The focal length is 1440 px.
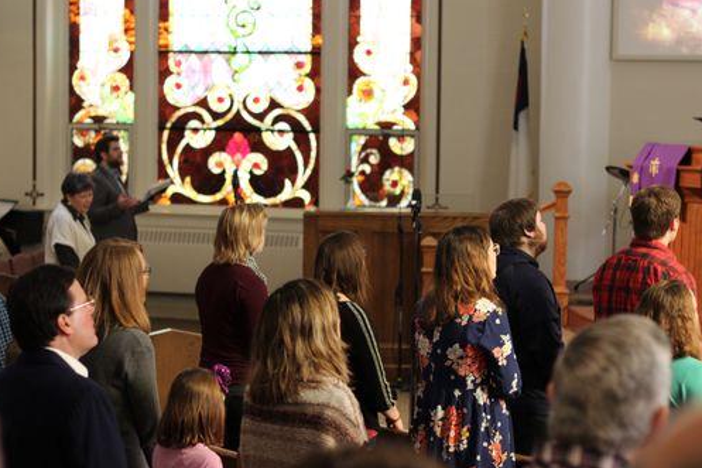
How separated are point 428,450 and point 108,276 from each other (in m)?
1.11

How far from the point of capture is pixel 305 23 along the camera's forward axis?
39.0ft

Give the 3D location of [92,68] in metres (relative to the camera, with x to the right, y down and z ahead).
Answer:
(-2.22, -1.42, 12.34)

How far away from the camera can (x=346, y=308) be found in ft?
14.1

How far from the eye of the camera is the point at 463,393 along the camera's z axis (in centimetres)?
431

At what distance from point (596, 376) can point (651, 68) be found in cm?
895

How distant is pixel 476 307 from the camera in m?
4.22

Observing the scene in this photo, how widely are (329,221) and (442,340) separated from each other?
4.71 m

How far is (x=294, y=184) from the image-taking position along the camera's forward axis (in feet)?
39.4

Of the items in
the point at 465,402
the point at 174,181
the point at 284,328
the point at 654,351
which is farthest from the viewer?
the point at 174,181

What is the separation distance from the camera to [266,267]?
38.5 feet

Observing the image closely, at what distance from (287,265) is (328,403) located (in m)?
8.40

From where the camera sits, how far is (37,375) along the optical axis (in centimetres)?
299

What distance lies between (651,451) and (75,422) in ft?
6.28

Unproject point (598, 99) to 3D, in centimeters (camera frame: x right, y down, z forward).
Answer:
(186, -101, 1078)

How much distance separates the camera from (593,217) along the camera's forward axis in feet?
35.5

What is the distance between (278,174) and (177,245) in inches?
40.7

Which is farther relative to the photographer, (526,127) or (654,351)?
(526,127)

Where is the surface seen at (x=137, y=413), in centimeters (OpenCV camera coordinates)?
(-58, 48, 389)

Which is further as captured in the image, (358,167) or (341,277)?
(358,167)

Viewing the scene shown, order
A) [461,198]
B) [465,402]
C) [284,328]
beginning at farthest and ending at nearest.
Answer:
[461,198] → [465,402] → [284,328]

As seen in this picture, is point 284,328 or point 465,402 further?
point 465,402

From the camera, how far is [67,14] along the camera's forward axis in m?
12.3
